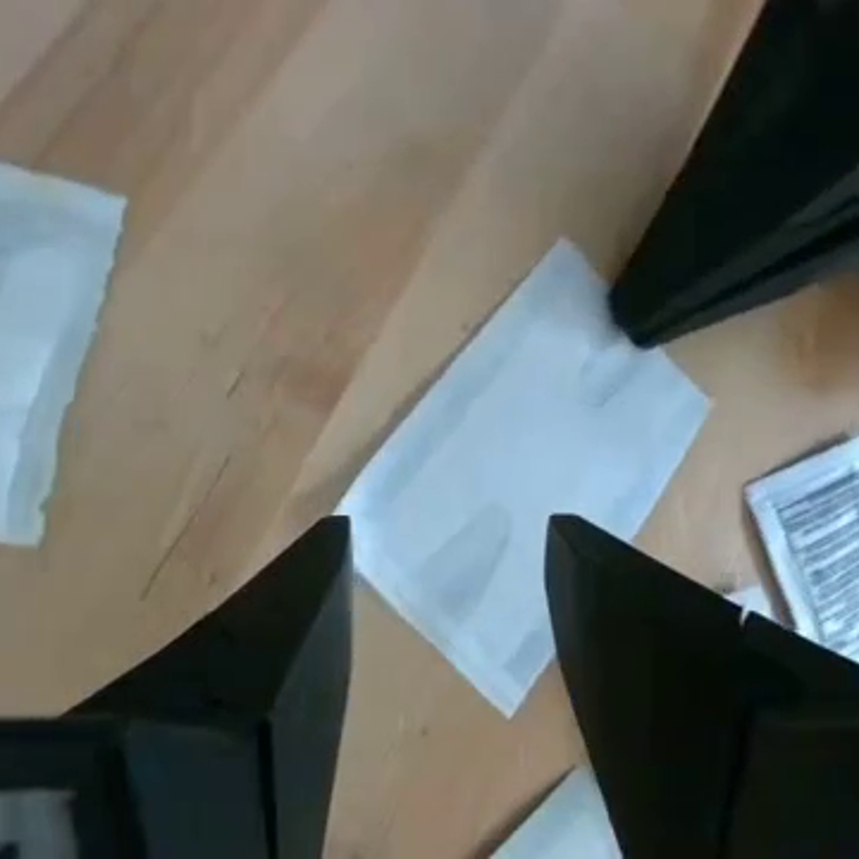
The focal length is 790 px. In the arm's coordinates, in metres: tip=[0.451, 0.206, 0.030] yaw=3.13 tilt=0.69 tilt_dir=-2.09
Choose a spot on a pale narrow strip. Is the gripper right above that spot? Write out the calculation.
Pale narrow strip: pixel (5, 359)
Where the gripper would land: (378, 574)
Error right in the image ≈ -0.064 m
Error up in the image ≈ 0.031 m
Image right, in the arm's axes = (cos(yaw), sin(yaw)) = (cos(3.13), sin(3.13)) = (-1.000, 0.012)
Image up, in the arm's axes = (-sin(yaw), cos(yaw)) = (-0.012, -1.000)
Move = error right * image right + error up * image up = -0.064 * (-1.000, 0.012) + 0.031 * (-0.012, -1.000) = (0.064, -0.032) m
Target = tip + move = (0.451, 0.206) + (0.064, -0.032) = (0.515, 0.174) m
Length of the move = sqrt(0.064^2 + (-0.032)^2) = 0.072 m
Lined up (within 0.02 m)? 0.072 >= 0.02, so no
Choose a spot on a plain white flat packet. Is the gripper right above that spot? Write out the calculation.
Plain white flat packet: pixel (530, 466)
Where the gripper would land: (378, 574)
Error right in the image ≈ 0.034 m
Error up in the image ≈ 0.022 m
Image right, in the arm's axes = (cos(yaw), sin(yaw)) = (cos(3.13), sin(3.13)) = (-1.000, 0.012)
Image up, in the arm's axes = (-sin(yaw), cos(yaw)) = (-0.012, -1.000)
Move = error right * image right + error up * image up = 0.034 * (-1.000, 0.012) + 0.022 * (-0.012, -1.000) = (-0.034, -0.022) m
Target = tip + move = (0.451, 0.206) + (-0.034, -0.022) = (0.417, 0.184) m
Length of the move = sqrt((-0.034)^2 + (-0.022)^2) = 0.040 m
Lined up (within 0.02 m)? 0.040 >= 0.02, so no
